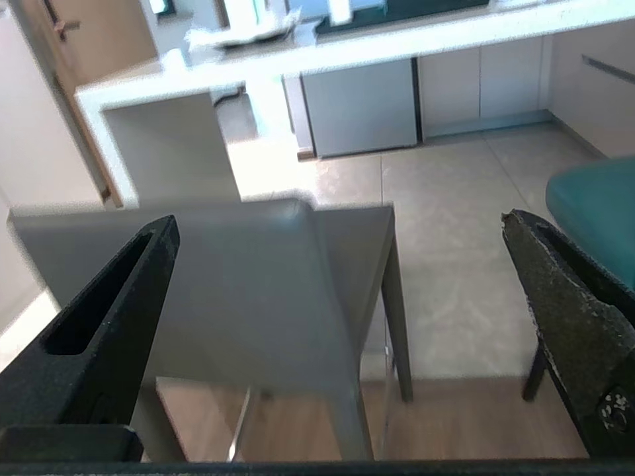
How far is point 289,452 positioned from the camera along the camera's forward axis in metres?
1.023

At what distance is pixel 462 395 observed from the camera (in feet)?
3.527

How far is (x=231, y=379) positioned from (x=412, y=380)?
73.9cm

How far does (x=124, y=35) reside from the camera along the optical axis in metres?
2.745

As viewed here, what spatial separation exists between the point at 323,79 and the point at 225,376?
2138 millimetres

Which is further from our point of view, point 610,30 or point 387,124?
point 387,124

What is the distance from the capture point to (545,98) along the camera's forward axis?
2377mm

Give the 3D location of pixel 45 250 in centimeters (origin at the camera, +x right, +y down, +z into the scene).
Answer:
(-31.4, 1.4, 48.5)

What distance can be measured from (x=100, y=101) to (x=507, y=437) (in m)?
1.131

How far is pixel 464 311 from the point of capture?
1.318 m

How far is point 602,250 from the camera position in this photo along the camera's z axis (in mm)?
554

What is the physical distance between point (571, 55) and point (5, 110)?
254.4 centimetres

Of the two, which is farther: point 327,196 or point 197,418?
point 327,196

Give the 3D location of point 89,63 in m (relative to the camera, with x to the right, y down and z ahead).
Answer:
(-1.290, -0.987, 2.387)

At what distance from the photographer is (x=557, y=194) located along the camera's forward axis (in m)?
0.684

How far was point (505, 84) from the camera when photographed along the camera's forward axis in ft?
7.735

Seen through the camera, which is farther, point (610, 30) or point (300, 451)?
point (610, 30)

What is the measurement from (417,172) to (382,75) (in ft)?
1.922

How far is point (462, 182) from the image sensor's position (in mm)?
2041

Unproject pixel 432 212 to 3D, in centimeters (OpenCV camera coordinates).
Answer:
(50.2, -11.0, 186.4)

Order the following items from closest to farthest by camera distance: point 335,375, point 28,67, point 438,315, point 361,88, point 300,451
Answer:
1. point 335,375
2. point 300,451
3. point 438,315
4. point 28,67
5. point 361,88

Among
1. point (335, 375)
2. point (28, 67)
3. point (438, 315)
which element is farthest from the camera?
point (28, 67)

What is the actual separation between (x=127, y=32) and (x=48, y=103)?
105.8cm
